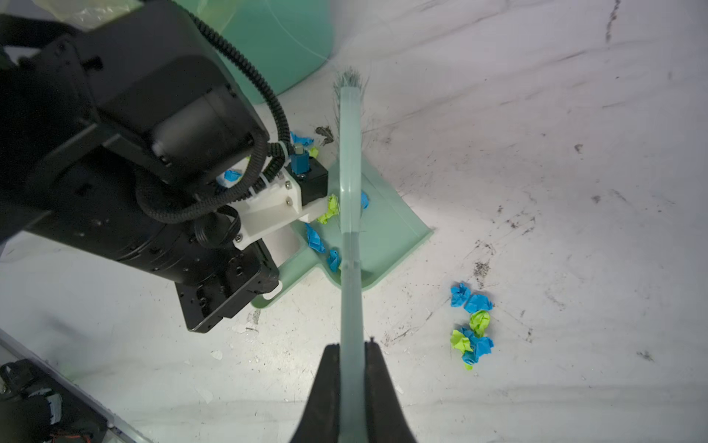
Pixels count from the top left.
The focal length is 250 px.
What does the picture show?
A robot gripper holds a pale green brush near a dustpan, with crumpled blue and yellow-green scraps on a white marbled surface.
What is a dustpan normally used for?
Collecting swept-up debris
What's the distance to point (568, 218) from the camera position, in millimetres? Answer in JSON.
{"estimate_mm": 270}
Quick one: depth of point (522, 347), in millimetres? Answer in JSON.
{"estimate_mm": 258}
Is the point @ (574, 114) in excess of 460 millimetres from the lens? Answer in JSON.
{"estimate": false}
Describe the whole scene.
A gripper at the bottom edge holds a long pale green brush over a white, marble-patterned surface. On the left, a black robot arm is at a pale green dustpan containing crumpled blue and yellow-green scraps. More scraps lie in a small cluster to the right, and part of a green container shows at the top.
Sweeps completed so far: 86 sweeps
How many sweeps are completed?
86 sweeps
